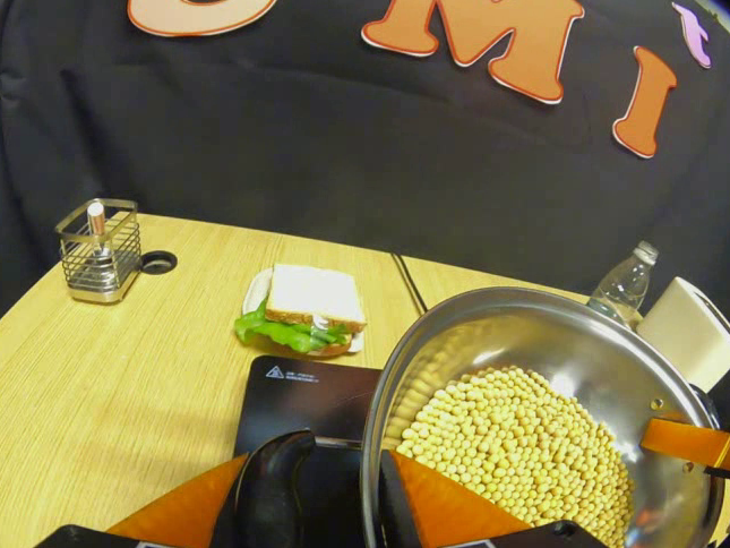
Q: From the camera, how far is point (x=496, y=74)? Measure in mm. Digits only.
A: 460
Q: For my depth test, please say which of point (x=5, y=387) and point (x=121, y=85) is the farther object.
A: point (x=121, y=85)
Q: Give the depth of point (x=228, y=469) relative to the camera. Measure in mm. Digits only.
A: 112
